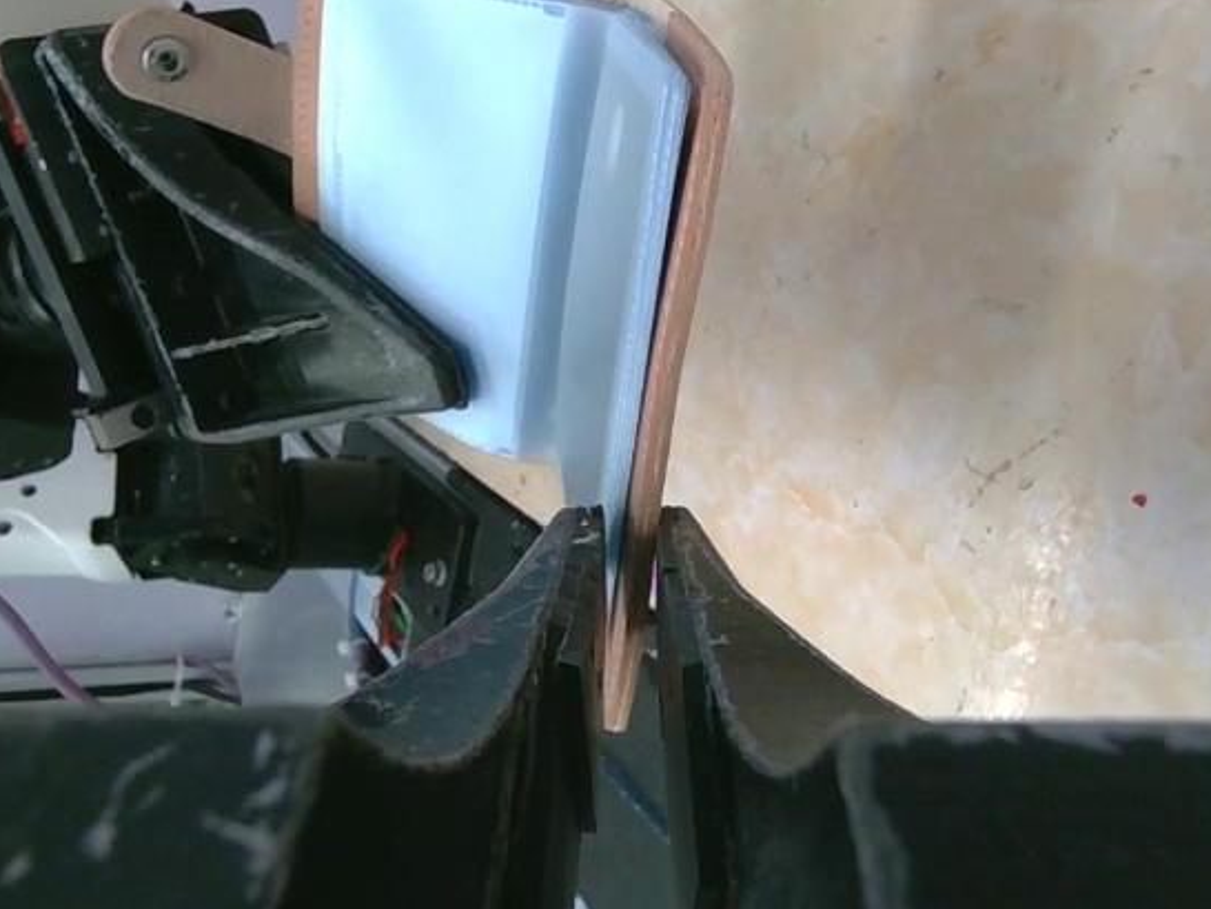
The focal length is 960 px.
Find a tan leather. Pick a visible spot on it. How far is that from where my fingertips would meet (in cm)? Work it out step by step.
Where the fingertips would meet: pixel (625, 523), depth ≈ 14.9 cm
Tan leather: pixel (229, 94), depth ≈ 19.1 cm
Forward = object depth - fingertip depth = 19.1 - 14.9 = 4.2 cm
Right of the fingertips ≈ -8.0 cm
Down from the fingertips ≈ -8.0 cm
Total distance = √(forward² + right² + down²) = √(4.2² + (-8.0)² + (-8.0)²) = 12.1 cm
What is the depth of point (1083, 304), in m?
0.236
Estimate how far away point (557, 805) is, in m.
0.091
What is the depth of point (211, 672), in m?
0.813
